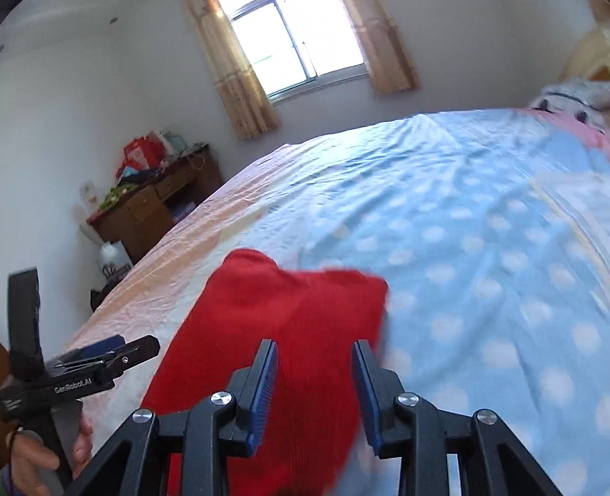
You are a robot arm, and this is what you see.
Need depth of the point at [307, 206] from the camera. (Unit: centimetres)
approximately 54.0 cm
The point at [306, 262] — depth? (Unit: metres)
approximately 0.373 m
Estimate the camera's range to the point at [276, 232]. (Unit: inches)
approximately 19.6 in
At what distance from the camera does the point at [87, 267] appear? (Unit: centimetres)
approximately 154.4 cm
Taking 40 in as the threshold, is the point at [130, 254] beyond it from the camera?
yes
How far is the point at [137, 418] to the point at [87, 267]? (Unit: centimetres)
approximately 218.3 cm
